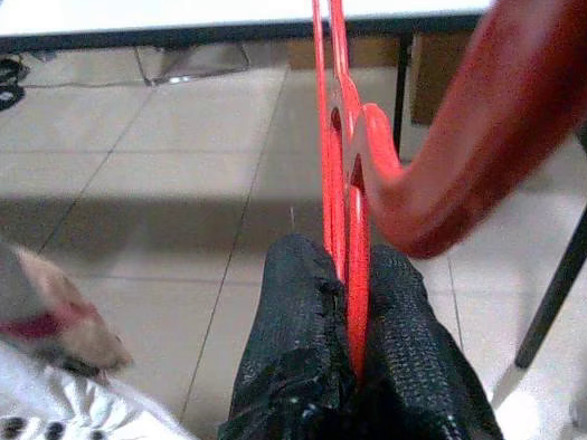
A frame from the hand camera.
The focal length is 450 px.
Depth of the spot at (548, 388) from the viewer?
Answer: 0.876 metres or so.
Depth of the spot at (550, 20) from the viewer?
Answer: 0.040 metres or so.
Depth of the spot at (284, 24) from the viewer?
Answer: 0.425 metres or so.
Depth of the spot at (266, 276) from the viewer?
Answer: 0.077 metres or so.
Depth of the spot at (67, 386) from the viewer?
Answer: 0.341 metres or so.
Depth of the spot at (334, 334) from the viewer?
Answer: 0.061 metres or so.
